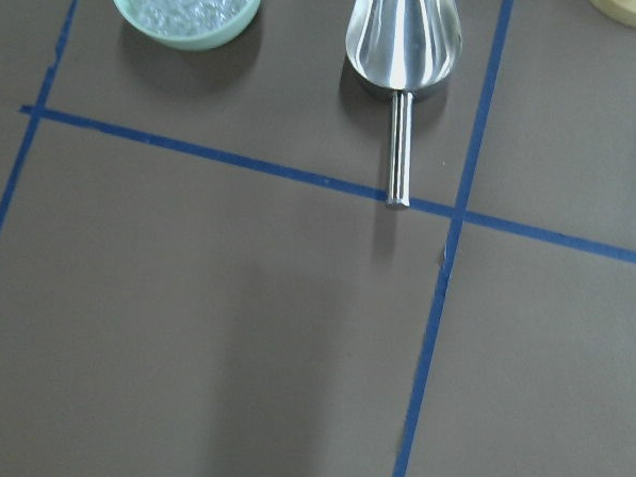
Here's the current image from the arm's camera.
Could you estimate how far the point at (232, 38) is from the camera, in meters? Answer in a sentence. The point at (232, 38) has a depth from the camera of 0.462m.
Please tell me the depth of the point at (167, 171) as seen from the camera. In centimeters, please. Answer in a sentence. The point at (167, 171) is at a depth of 45.2cm.
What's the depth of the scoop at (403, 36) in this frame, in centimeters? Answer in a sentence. In this image, the depth of the scoop at (403, 36) is roughly 42.6cm.
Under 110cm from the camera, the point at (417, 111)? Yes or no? Yes.
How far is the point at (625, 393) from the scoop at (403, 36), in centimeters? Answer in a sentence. Between the point at (625, 393) and the scoop at (403, 36), the distance is 35.3cm.
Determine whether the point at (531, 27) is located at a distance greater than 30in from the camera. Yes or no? No.
